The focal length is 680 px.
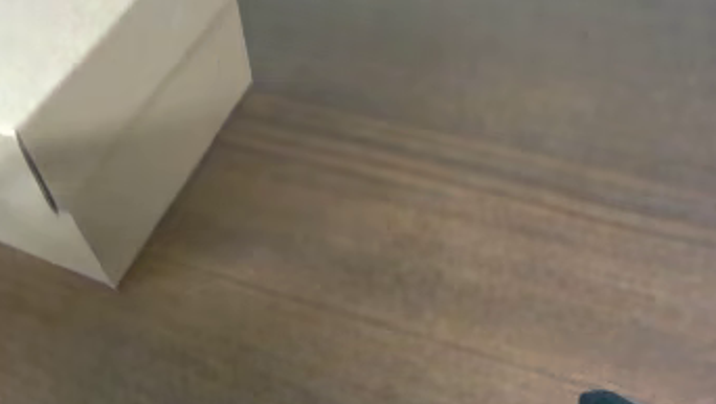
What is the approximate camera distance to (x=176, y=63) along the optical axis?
10.74 inches

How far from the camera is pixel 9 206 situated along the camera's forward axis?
0.806 feet

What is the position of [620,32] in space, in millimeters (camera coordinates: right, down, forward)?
(130, -86, 363)

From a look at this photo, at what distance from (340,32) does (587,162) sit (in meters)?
0.14

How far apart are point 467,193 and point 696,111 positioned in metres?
0.11

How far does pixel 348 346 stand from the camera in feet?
0.86

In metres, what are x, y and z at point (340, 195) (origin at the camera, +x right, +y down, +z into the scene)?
(-0.009, -0.003, 0.306)

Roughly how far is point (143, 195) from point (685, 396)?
0.21 m

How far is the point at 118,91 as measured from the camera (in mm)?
238

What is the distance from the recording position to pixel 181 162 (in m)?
0.30

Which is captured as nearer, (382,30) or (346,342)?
(346,342)

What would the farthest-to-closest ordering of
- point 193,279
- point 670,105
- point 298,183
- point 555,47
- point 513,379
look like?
point 555,47
point 670,105
point 298,183
point 193,279
point 513,379

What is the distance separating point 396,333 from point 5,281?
6.69 inches

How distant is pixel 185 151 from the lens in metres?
0.30

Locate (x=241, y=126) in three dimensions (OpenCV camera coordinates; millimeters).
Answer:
(-58, -37, 333)

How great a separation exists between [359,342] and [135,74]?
0.433 ft

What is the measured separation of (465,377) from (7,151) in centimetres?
17.7

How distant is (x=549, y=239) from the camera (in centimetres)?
29.0

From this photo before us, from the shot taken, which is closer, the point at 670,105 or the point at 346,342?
the point at 346,342

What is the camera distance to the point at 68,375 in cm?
25.5

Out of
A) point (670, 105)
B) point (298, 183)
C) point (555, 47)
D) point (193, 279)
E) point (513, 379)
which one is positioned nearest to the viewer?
point (513, 379)

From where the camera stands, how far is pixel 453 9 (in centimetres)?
38.1

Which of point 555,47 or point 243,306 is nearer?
point 243,306
